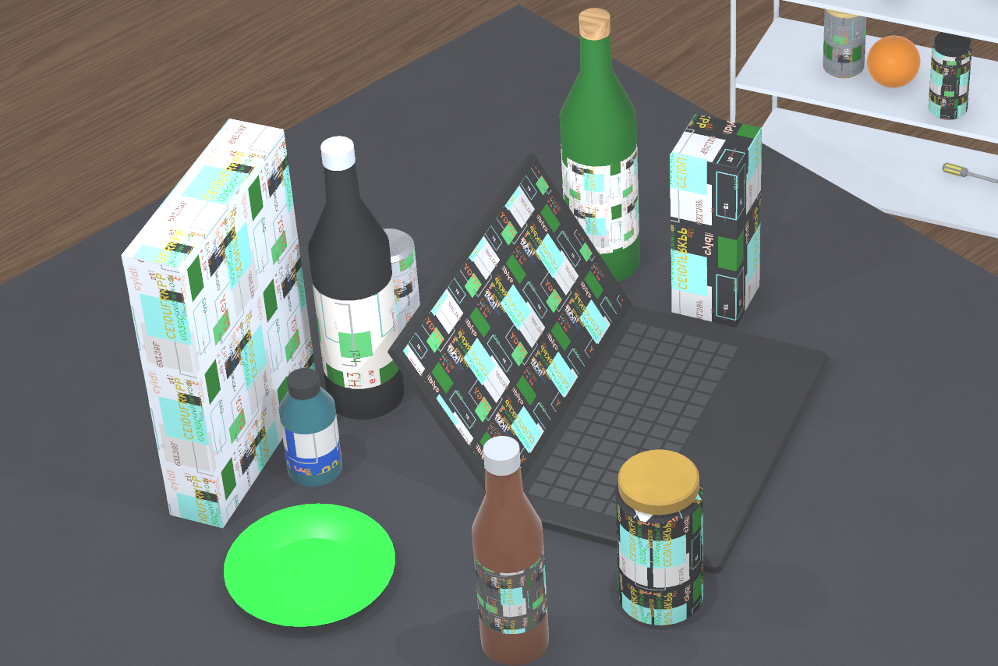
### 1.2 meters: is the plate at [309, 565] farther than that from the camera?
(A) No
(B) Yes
(B) Yes

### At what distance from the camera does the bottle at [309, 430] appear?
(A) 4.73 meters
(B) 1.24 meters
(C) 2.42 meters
(C) 2.42 meters

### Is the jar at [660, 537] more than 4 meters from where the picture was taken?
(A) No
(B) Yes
(A) No

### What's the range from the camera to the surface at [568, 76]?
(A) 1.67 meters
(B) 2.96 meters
(B) 2.96 meters

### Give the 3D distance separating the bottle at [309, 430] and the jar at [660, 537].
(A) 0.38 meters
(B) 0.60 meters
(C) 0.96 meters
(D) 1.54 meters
(A) 0.38 meters

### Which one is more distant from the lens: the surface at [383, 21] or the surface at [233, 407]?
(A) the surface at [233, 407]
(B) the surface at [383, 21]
(B) the surface at [383, 21]

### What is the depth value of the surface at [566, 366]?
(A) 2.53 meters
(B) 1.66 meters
(A) 2.53 meters

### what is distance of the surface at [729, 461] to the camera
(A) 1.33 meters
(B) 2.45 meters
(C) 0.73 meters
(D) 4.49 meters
(B) 2.45 meters

